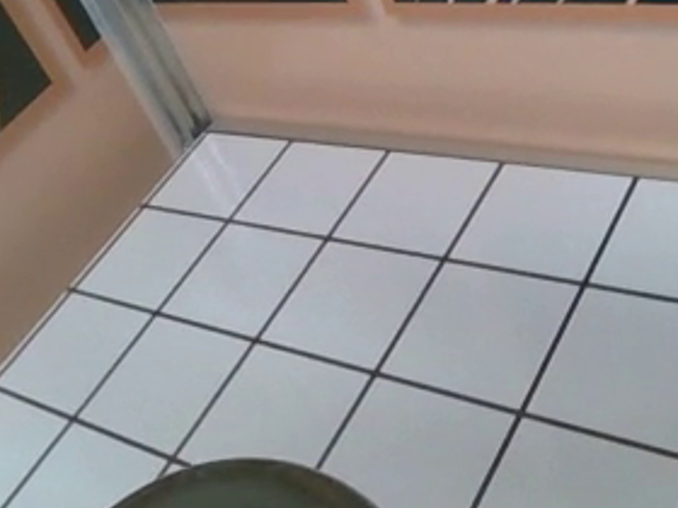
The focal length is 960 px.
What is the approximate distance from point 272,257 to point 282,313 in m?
0.062

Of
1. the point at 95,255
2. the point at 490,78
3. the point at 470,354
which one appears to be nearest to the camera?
the point at 470,354

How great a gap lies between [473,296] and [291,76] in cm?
29.6

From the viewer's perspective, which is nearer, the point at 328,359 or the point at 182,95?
the point at 328,359

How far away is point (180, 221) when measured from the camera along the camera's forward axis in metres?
0.794

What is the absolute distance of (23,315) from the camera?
0.775 meters

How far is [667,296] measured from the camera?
1.872 feet

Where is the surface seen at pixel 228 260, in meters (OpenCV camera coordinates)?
(-0.085, 0.004, 0.735)

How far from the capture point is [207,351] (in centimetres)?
67.1

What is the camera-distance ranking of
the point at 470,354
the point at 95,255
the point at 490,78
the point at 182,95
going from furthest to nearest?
the point at 182,95
the point at 95,255
the point at 490,78
the point at 470,354

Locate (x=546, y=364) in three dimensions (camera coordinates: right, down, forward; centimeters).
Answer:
(12.1, 6.4, 56.7)

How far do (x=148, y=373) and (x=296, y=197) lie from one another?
0.186 meters

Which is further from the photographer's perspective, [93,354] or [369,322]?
[93,354]

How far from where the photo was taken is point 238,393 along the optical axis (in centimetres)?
63.5

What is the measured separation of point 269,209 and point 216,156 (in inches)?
4.32

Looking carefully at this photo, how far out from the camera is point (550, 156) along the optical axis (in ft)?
2.273

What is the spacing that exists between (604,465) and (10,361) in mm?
458

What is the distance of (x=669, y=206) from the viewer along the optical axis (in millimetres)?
619

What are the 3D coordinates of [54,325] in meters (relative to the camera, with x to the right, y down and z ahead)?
(-0.226, 0.057, 0.754)

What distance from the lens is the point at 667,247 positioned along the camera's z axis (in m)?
0.595

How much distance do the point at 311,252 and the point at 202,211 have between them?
12.9 centimetres

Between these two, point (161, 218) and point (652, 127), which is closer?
point (652, 127)

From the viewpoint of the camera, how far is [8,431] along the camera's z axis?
0.682 m
